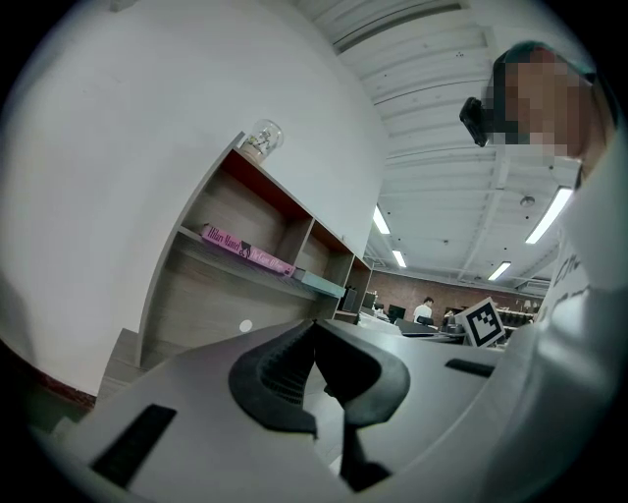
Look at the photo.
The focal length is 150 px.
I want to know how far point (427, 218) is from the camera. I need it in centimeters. approx. 237.2 centimeters
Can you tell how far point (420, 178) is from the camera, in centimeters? approx. 171.7 centimeters
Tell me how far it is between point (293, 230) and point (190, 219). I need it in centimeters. approx. 31.9 centimeters
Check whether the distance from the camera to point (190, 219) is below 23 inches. yes
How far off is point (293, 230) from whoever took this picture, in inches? approx. 20.0 inches
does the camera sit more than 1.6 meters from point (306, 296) no
